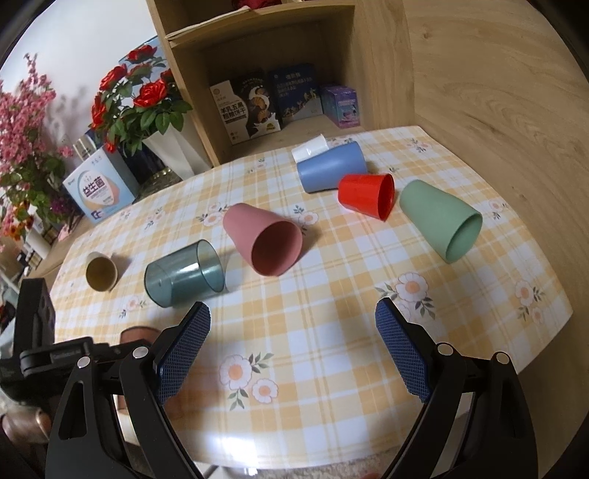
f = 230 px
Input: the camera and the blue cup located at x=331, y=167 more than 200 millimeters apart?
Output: Yes.
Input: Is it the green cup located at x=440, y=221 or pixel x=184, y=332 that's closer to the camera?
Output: Pixel x=184, y=332.
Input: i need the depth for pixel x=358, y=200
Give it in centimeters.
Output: 29.0 centimeters.
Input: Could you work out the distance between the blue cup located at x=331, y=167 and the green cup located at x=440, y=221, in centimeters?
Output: 18.0 centimeters.
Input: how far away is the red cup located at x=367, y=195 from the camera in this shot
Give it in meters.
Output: 0.278 meters.
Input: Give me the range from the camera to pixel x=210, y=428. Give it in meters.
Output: 0.162 meters.
